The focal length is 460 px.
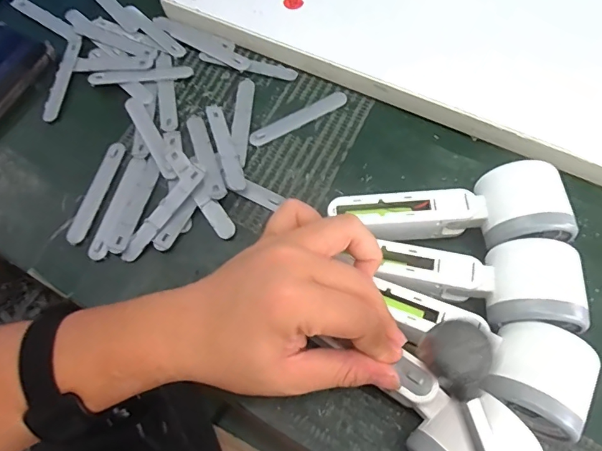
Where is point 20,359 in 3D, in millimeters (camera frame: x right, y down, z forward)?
(-166, 80, 269)

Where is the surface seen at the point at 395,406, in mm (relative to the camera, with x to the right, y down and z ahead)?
(64, 123, 314)

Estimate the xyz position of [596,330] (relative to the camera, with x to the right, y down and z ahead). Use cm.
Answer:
(20.9, 7.4, 32.9)

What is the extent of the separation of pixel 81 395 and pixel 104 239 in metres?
0.135

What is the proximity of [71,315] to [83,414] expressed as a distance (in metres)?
0.061

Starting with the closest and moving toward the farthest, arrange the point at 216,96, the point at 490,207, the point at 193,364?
the point at 193,364, the point at 490,207, the point at 216,96

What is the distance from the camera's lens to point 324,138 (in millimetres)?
399

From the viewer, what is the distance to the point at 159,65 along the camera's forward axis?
1.439ft

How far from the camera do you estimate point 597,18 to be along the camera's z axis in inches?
17.28

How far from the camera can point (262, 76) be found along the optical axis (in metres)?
0.427

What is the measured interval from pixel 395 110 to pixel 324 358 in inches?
9.44

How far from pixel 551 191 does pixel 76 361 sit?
329mm

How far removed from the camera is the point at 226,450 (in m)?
0.585

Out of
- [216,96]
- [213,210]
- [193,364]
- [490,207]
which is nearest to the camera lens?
[193,364]

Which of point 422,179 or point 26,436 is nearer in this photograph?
point 26,436

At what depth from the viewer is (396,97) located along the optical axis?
39.7 cm

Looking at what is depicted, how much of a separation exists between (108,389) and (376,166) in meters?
0.259

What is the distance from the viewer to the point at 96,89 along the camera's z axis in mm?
430

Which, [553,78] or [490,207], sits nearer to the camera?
[490,207]

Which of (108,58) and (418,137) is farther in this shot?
(108,58)

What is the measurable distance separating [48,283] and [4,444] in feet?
0.414

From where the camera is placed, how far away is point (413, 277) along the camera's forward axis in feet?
1.008

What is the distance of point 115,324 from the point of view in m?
0.270
